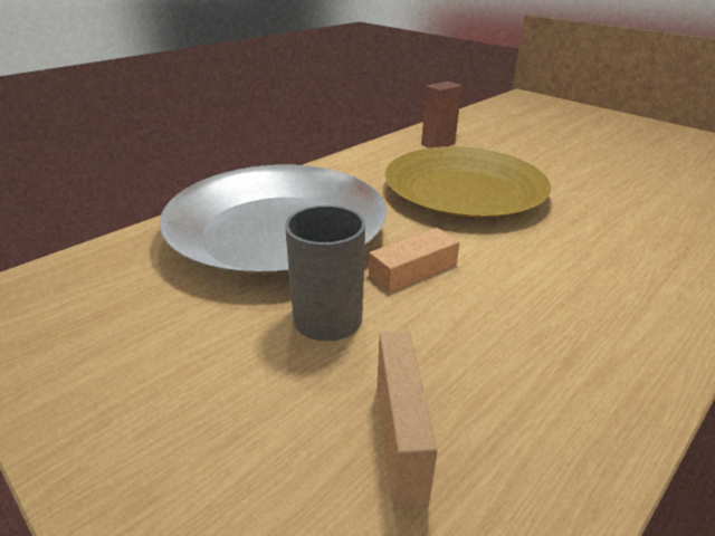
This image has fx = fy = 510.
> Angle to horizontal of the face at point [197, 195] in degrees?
40
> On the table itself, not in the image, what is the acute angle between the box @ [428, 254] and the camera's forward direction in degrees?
55
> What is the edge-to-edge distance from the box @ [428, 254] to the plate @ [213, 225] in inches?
0.4
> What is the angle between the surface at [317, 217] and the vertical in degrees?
0
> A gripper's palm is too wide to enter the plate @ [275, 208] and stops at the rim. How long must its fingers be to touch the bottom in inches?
1.1
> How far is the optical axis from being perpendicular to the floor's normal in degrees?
34
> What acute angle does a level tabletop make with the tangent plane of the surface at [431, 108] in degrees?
90
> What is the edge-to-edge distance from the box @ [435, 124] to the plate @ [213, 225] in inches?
8.7
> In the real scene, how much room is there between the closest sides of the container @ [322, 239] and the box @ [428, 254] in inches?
1.5
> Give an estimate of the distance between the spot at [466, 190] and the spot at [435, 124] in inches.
6.5
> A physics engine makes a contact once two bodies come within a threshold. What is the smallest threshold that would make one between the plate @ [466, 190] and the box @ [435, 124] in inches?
1.9
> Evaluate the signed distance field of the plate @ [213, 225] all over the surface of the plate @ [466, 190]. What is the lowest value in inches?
1.2
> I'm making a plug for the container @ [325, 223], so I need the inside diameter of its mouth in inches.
2.4
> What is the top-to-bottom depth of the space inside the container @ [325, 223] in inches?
3.8
